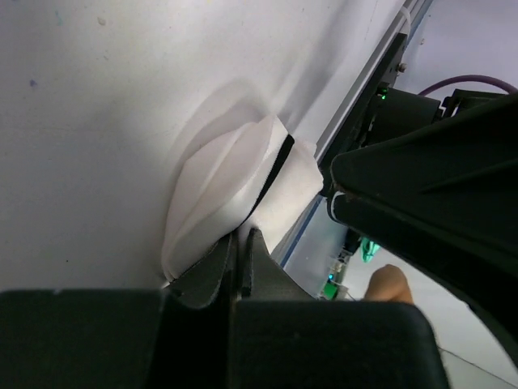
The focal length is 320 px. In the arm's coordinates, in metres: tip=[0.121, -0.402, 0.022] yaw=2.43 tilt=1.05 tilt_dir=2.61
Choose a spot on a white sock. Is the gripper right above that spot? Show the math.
White sock: at (231, 182)
Where the gripper would land: (219, 222)
Gap right in the image ≈ -0.013 m, after correcting for the viewing angle (in raw pixels, the point is right of the landing spot)
Gap up in the image ≈ 0.041 m
Image right, in the arm's axes = (cos(yaw), sin(yaw)) = (cos(2.43), sin(2.43)) = (-0.757, 0.653)
Image up, in the arm's axes = (-sin(yaw), cos(yaw)) = (-0.653, -0.757)
Move = gap right × image right + gap up × image up = -0.013 × (-0.757, 0.653) + 0.041 × (-0.653, -0.757) = (-0.017, -0.040) m
New position = tip + move = (0.121, -0.402) + (-0.017, -0.040) = (0.104, -0.442) m
Length of the move = √((-0.017)² + (-0.040)²) = 0.043 m
Lined up (within 0.02 m)? 0.043 ≥ 0.02, so no
